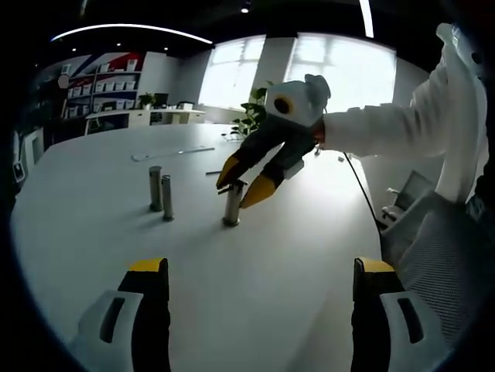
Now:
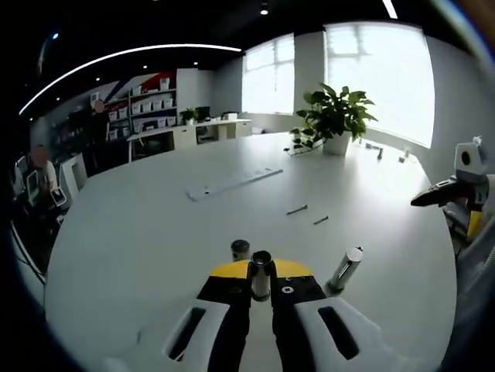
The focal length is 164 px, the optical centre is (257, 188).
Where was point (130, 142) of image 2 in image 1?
[88, 120]
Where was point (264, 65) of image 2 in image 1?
[229, 61]
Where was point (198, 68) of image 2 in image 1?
[167, 54]
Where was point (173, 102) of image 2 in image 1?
[135, 85]
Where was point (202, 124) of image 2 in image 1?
[157, 110]
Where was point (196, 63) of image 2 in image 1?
[166, 48]
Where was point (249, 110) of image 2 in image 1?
[205, 102]
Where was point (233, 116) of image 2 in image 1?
[188, 106]
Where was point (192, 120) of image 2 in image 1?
[148, 105]
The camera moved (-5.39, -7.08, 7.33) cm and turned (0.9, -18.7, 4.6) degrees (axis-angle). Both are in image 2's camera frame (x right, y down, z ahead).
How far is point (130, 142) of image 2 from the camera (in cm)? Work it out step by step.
In image 1: (88, 120)
Lens distortion: too large to triangulate
Estimated depth: about 211.7 cm
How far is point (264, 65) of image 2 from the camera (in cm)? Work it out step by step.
In image 1: (229, 61)
Lens distortion: too large to triangulate
Estimated depth: about 310.4 cm
